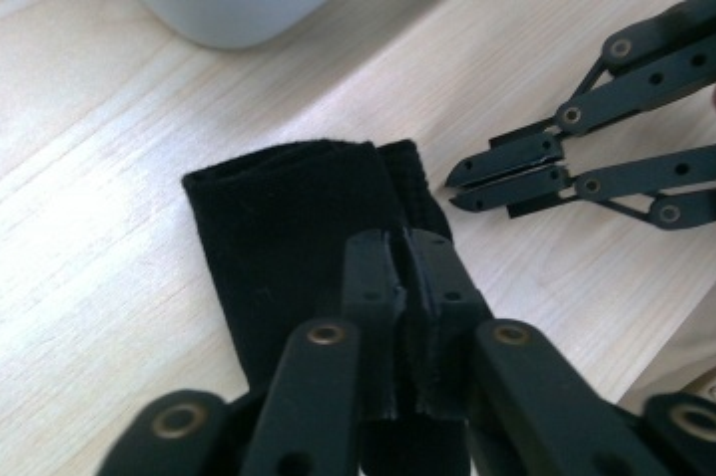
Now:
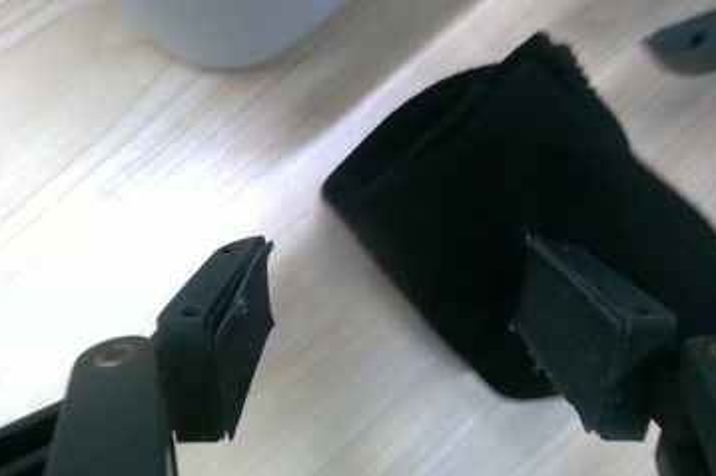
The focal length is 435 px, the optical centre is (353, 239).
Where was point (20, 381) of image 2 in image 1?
[22, 322]
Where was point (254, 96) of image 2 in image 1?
[244, 74]
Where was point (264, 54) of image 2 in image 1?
[256, 38]
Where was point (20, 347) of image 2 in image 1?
[22, 291]
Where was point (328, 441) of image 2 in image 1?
hidden
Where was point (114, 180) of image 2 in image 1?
[116, 141]
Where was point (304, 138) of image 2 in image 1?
[287, 114]
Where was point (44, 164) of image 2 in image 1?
[49, 122]
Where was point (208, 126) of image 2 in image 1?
[203, 98]
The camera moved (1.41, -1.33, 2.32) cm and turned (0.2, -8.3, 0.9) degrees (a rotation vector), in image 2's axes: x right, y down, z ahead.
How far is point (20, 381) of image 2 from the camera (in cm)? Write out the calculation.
Match in image 1: (22, 322)
Lens distortion: small
Without the rotation = (22, 322) rotated by (-0.2, 8.3, -0.9) degrees = (113, 320)
Disparity in x = 113 - 20 = 93 px
Pixels from centre = 113 - 353 = -240 px
Depth = (focal length * move right - pixels from centre * move ahead) / disparity = (435 * 1.41 - (-240) * 2.32) / 93 = (613.35 - (-556.8)) / 93 = 1170.15 / 93 = 12.6 cm
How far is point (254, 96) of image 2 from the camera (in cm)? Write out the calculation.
Match in image 1: (244, 74)
Lens distortion: small
Without the rotation = (244, 74) rotated by (-0.2, 8.3, -0.9) degrees = (307, 81)
Disparity in x = 307 - 254 = 53 px
Pixels from centre = 307 - 353 = -46 px
Depth = (focal length * move right - pixels from centre * move ahead) / disparity = (435 * 1.41 - (-46) * 2.32) / 53 = (613.35 - (-106.72)) / 53 = 720.07 / 53 = 13.6 cm
